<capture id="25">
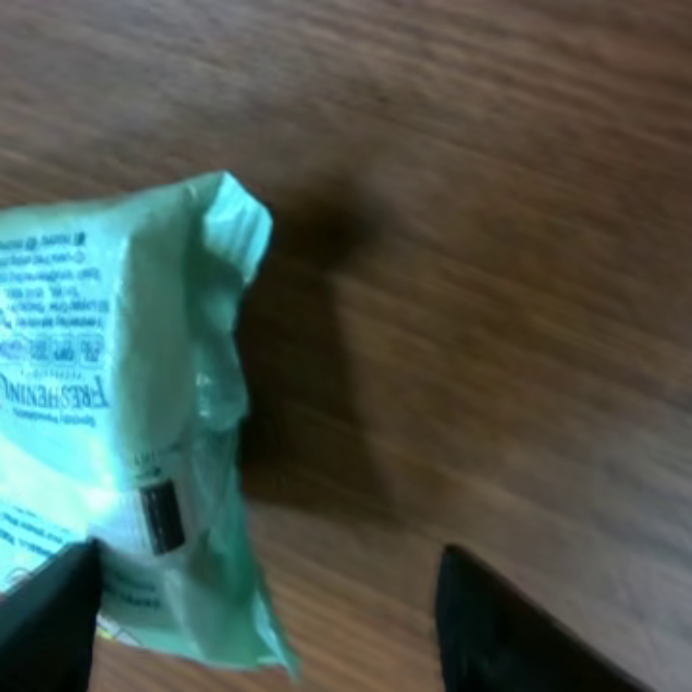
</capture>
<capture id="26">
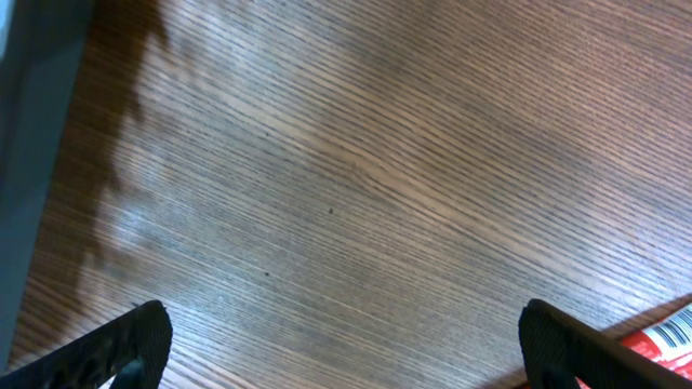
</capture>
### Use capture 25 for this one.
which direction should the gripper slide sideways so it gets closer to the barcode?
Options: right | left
left

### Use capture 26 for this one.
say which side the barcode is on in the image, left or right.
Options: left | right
right

